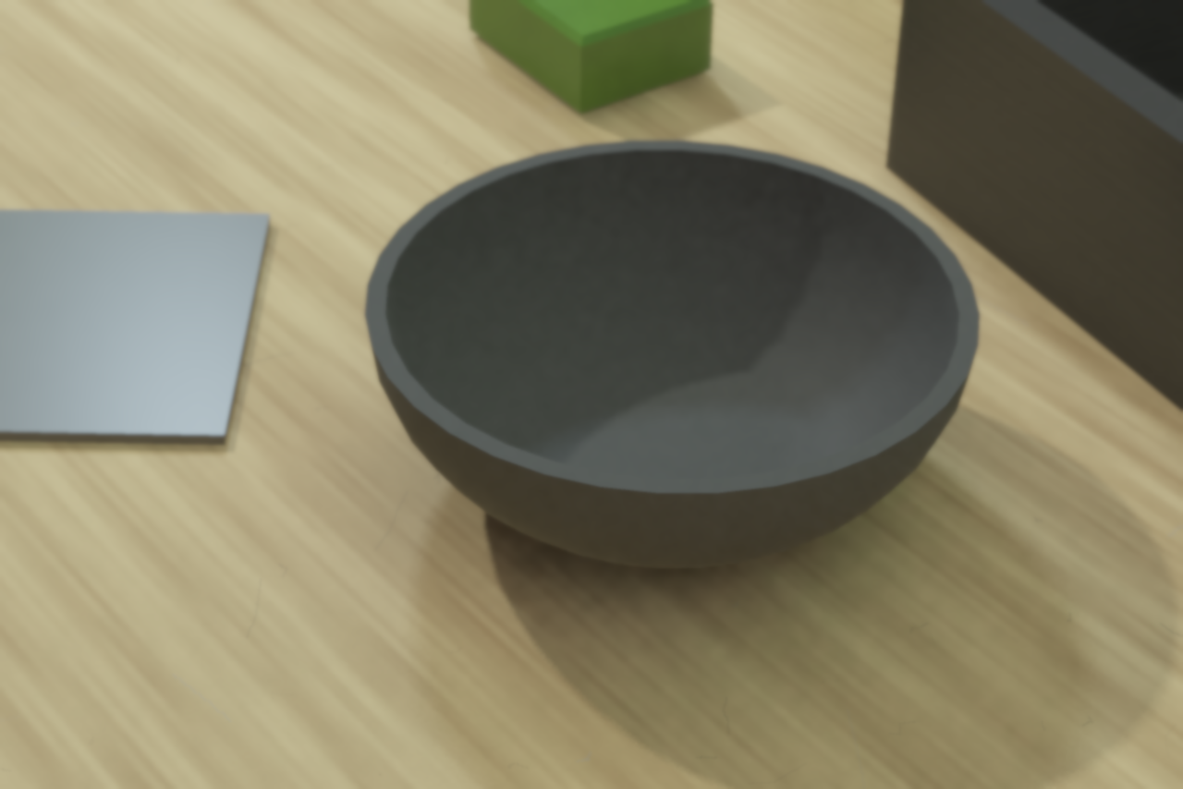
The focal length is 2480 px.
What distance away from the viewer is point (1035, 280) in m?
0.414

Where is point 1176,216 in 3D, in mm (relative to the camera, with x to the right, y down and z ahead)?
(89, -27, 377)

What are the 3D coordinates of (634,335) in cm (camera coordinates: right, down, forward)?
(0.7, -0.9, 39.4)

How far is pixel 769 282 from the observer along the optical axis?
0.393 m

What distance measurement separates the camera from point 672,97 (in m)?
0.465

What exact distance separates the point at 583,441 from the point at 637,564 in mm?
37

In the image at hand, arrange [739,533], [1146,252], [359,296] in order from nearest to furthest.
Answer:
[739,533], [1146,252], [359,296]

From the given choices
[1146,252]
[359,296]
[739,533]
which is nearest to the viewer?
[739,533]

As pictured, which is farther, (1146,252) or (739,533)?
(1146,252)

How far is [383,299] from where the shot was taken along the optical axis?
1.170ft

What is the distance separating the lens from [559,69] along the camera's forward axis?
0.458 m

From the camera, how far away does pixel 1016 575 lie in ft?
1.173

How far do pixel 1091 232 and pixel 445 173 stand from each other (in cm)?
11.6

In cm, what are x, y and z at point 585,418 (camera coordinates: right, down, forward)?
(-0.1, 0.4, 37.9)

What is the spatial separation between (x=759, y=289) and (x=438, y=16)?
0.125 meters

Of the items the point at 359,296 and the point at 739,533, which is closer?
the point at 739,533

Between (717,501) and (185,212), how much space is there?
0.466 ft

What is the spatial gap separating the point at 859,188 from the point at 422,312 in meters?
0.070

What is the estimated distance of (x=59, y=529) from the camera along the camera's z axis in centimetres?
36.3

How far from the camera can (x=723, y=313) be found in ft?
1.294

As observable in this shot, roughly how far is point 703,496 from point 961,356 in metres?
0.048

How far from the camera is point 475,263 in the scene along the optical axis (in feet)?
1.260
